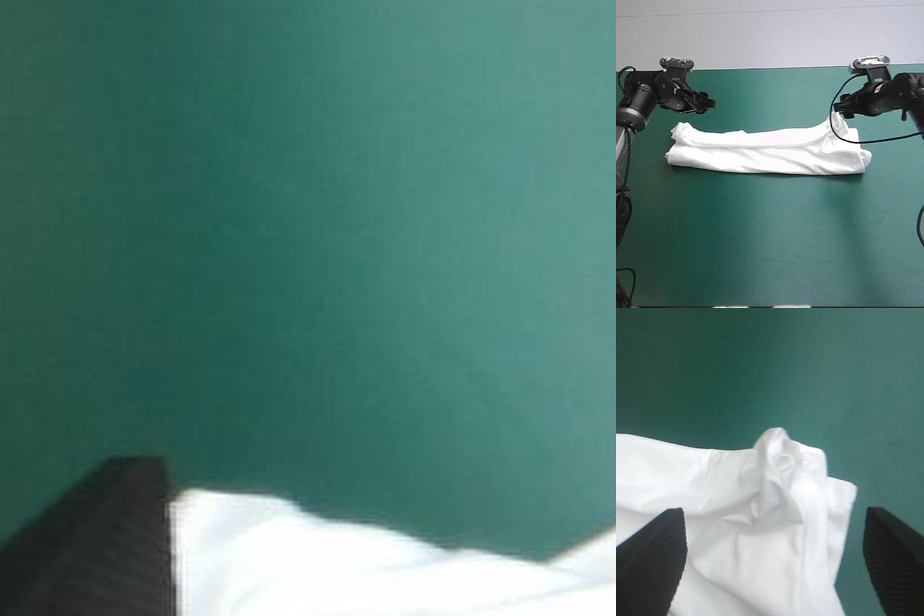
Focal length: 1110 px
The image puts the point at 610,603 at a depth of 0.244 meters.
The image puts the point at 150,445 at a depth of 0.266 meters.
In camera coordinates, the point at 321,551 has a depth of 0.252 meters.
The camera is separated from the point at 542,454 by 0.253 meters.
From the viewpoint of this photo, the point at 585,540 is 0.248 meters away.
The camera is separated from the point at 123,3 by 0.285 meters.
